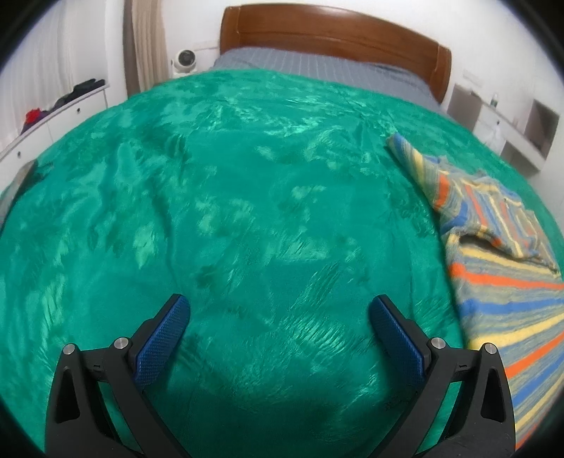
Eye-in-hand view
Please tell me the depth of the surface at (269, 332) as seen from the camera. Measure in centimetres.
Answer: 8.4 cm
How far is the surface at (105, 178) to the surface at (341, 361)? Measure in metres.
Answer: 0.229 m
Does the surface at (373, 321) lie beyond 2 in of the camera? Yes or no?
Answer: yes
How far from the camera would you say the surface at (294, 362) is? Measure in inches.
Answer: 3.0 in
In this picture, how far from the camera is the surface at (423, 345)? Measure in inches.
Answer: 2.2 in
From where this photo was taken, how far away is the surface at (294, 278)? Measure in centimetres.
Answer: 10.3 cm
